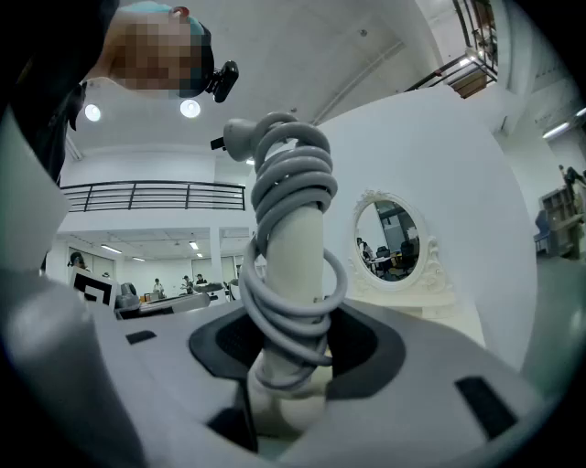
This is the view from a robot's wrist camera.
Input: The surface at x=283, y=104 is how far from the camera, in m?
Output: 3.37 m
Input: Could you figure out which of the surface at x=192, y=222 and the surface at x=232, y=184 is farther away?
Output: the surface at x=232, y=184
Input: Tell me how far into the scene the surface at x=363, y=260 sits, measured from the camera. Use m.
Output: 0.98 m
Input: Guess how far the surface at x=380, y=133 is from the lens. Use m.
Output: 0.81 m
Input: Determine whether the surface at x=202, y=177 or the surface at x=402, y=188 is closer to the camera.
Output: the surface at x=402, y=188
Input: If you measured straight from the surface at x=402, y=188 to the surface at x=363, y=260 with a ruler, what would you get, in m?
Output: 0.58 m
